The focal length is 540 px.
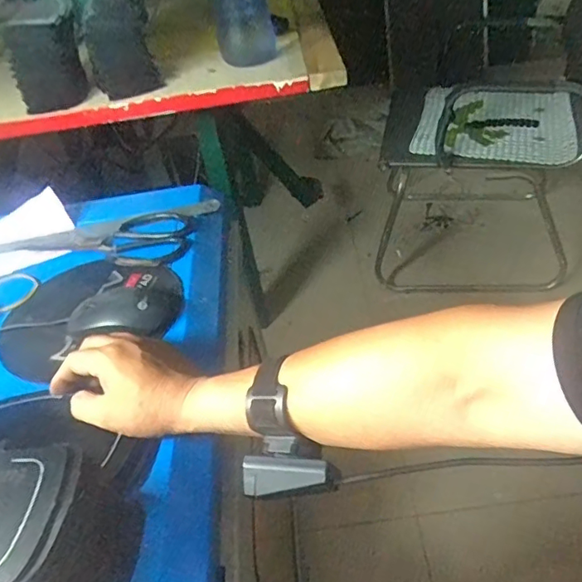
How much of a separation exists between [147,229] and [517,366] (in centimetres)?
53.6

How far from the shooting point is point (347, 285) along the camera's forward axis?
169.5 centimetres

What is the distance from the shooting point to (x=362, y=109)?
8.264ft

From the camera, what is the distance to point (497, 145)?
1.49 m

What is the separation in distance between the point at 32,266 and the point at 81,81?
526 mm

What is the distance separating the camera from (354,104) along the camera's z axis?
8.471ft

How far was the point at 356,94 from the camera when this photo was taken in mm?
2524

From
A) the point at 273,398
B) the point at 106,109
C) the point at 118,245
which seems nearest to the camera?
the point at 273,398

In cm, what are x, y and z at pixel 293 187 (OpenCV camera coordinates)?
(1.3, -34.5, 183.1)

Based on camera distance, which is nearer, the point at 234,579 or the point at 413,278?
the point at 234,579

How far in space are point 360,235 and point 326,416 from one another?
160.9 centimetres

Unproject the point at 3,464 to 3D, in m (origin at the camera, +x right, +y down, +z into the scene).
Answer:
(-0.190, 0.115, 0.367)

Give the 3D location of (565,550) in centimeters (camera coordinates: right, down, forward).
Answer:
(53.1, 50.0, 100.5)

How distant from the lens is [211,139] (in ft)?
4.23

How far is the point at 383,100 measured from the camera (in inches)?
97.12

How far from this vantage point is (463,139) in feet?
4.96

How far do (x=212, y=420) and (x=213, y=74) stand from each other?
81.9 centimetres

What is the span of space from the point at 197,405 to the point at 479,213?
1.92 m

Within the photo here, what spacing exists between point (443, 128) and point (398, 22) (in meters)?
0.92

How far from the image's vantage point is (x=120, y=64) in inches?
41.55

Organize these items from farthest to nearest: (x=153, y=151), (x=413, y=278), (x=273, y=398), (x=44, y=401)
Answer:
(x=413, y=278) > (x=153, y=151) > (x=44, y=401) > (x=273, y=398)

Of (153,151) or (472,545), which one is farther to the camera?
(153,151)

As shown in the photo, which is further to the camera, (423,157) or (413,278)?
(413,278)
